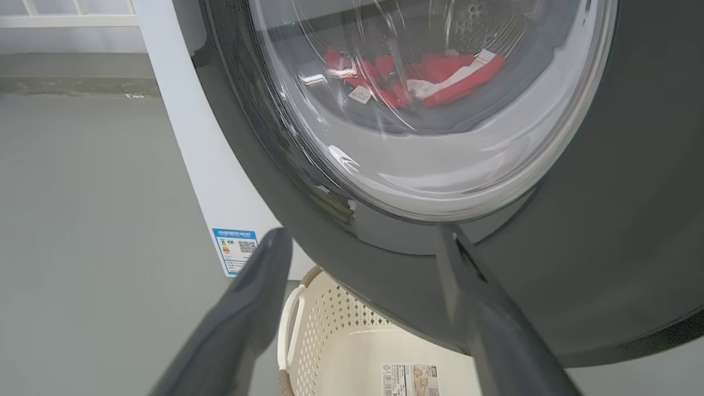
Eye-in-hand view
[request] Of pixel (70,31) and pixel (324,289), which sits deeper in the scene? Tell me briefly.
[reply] Pixel (70,31).
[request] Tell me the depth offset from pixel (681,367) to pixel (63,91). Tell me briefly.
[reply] by 66.0 centimeters
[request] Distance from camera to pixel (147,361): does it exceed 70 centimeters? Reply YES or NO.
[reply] NO
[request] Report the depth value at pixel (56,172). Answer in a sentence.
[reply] Pixel (56,172) sits about 89.1 centimeters away.
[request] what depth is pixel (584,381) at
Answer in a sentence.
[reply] It's about 49.3 centimeters away.
